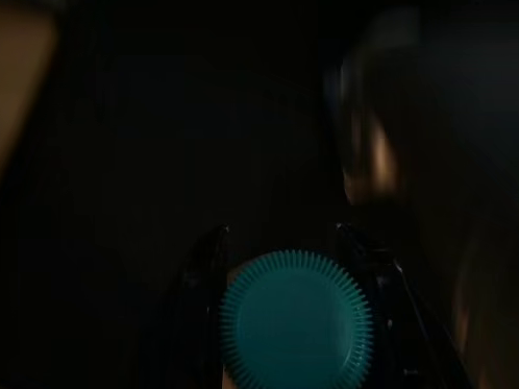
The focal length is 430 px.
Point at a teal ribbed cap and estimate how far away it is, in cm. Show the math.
Pixel: (295, 332)
Edge pixels: (221, 333), (371, 333)
Size in pixels = 371 - 221 = 150 px
Real size: about 2.7 cm
Depth = focal length * real size / size in pixels = 430 * 2.7 / 150 = 7.7 cm
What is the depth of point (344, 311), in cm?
7.7
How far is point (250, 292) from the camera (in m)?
0.081
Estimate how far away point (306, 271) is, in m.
0.082
